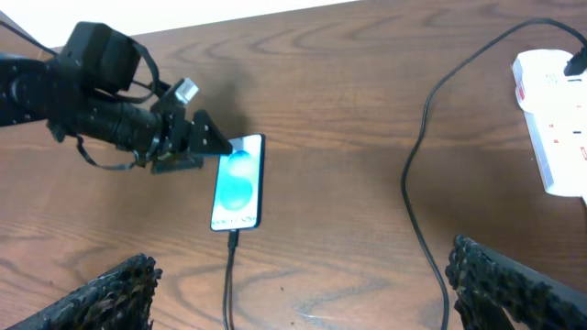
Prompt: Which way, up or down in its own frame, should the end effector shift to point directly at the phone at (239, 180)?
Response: Down.

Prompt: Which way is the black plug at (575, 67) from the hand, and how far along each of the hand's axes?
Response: Right by 32.1 cm, up by 3.1 cm, forward by 28.1 cm.

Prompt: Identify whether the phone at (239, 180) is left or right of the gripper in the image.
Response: Left.

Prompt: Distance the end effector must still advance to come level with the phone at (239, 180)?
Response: 33.4 cm.

